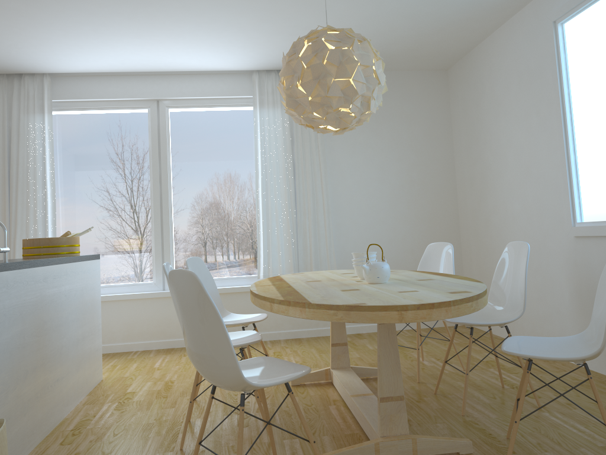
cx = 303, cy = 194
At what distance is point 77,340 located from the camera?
342 cm

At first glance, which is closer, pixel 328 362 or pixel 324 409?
pixel 324 409

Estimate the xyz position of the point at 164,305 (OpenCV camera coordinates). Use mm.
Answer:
(-1348, 1077, 5086)

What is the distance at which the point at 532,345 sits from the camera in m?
2.34

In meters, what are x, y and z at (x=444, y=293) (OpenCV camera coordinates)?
(0.59, 0.41, 2.19)

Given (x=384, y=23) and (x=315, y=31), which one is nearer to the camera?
(x=315, y=31)

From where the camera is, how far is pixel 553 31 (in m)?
3.70

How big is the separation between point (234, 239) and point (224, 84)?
5.20 feet

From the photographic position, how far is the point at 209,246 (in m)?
5.28

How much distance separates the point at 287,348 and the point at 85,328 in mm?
1827

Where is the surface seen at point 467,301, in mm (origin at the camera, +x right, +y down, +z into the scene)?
(641, 415, 2038)

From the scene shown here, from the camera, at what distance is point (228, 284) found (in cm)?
523

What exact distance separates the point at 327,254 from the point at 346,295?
293cm

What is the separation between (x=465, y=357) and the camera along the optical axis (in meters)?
4.06

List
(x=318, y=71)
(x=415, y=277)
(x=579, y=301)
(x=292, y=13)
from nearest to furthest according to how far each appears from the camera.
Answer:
(x=318, y=71), (x=415, y=277), (x=579, y=301), (x=292, y=13)

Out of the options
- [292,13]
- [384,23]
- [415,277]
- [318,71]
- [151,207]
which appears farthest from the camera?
[151,207]

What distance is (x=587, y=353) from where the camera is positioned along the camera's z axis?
2132 mm

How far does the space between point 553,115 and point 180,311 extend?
309cm

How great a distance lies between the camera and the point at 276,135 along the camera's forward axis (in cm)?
530

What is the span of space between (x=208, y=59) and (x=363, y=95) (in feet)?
8.13

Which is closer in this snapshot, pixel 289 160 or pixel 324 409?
pixel 324 409

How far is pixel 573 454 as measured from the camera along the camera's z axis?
2.25 meters

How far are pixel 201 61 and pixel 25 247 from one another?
7.59ft
